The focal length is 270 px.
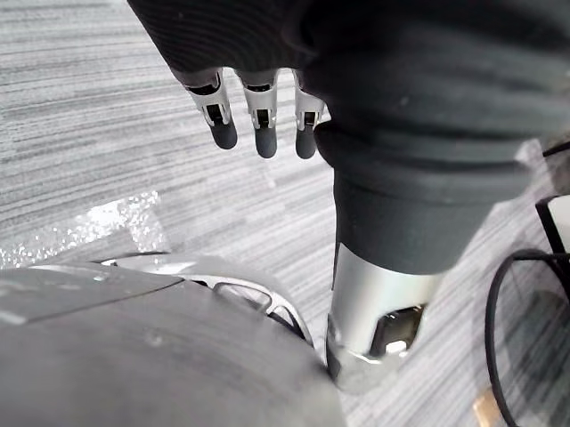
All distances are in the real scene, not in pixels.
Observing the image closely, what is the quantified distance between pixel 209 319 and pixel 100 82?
0.587 meters

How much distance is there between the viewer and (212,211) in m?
0.577

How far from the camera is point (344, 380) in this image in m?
0.101

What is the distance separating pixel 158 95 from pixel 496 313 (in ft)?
4.088

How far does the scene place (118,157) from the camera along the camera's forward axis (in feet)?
1.674

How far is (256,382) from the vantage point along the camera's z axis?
10.0 centimetres

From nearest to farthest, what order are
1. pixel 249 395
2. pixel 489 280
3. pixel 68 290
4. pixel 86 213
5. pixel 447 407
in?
pixel 249 395, pixel 68 290, pixel 86 213, pixel 447 407, pixel 489 280

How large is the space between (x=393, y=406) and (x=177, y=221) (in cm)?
72.8

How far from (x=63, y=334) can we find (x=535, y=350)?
1.482 metres

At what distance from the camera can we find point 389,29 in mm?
46

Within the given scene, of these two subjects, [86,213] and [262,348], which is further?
[86,213]

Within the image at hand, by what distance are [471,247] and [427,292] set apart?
1.086 metres

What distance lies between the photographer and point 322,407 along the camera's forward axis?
0.110 metres

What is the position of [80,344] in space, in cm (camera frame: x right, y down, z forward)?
(-6.8, 3.9, 8.6)

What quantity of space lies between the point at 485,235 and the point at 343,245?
1.186 meters

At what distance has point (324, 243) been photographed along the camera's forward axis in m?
0.698

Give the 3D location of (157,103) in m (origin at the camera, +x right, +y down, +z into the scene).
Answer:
(-0.278, -0.242, 0.552)

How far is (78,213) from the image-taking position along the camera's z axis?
1.553ft

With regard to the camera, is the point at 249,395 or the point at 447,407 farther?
the point at 447,407

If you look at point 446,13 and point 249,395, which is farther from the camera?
point 249,395

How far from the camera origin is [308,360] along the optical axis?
137 millimetres

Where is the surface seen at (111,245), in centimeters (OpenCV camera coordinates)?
(-33.0, 4.4, 49.1)

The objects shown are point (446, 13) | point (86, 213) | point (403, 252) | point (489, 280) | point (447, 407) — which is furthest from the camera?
point (489, 280)
